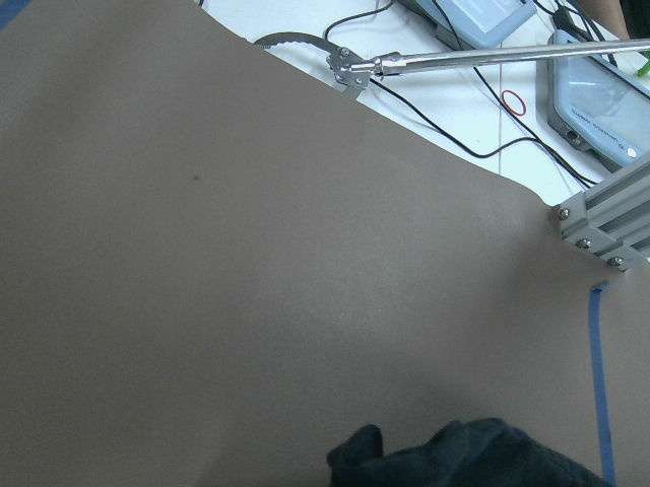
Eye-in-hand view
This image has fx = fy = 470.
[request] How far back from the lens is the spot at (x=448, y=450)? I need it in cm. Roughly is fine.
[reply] 21 centimeters
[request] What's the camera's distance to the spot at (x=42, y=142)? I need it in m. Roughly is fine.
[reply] 0.22 meters
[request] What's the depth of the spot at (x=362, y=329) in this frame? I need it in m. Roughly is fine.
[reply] 0.25 meters
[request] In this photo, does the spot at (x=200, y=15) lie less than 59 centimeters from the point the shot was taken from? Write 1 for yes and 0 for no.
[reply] 1
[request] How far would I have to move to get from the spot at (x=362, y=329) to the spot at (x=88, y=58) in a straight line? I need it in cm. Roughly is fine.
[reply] 20 centimeters
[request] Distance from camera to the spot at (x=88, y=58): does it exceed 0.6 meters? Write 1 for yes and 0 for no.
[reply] 0
